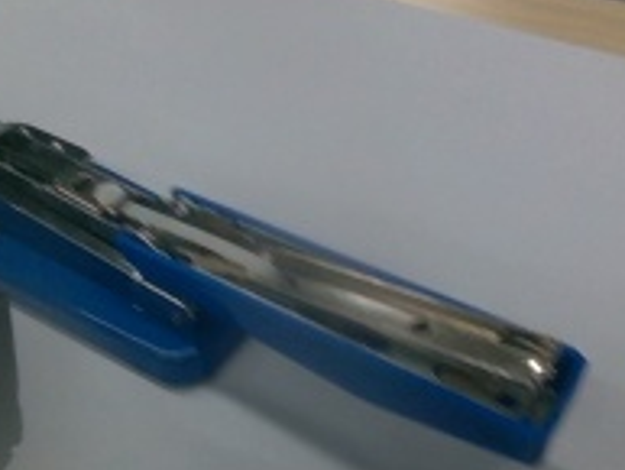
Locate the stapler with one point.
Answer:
(221, 283)

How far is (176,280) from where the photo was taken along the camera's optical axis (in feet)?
0.577

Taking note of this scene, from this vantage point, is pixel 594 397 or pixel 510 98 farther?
pixel 510 98

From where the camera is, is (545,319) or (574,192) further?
(574,192)

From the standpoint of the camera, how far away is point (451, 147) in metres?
0.258

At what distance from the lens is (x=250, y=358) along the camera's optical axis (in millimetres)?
188

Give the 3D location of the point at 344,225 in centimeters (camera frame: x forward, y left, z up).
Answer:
(22.9, -1.0, 0.3)

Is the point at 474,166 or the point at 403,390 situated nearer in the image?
the point at 403,390

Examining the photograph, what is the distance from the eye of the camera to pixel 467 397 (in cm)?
13.7

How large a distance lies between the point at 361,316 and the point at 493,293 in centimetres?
6.6

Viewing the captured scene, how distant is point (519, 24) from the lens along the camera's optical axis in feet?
1.236

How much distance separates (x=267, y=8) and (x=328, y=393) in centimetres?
23.0

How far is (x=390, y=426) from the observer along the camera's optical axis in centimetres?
17.1

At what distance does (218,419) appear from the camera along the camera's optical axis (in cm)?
17.4

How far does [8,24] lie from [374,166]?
0.716 ft

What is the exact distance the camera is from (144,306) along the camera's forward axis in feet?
0.612

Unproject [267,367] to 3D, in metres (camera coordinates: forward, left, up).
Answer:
(0.186, 0.012, -0.035)

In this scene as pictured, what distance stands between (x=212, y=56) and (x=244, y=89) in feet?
0.109
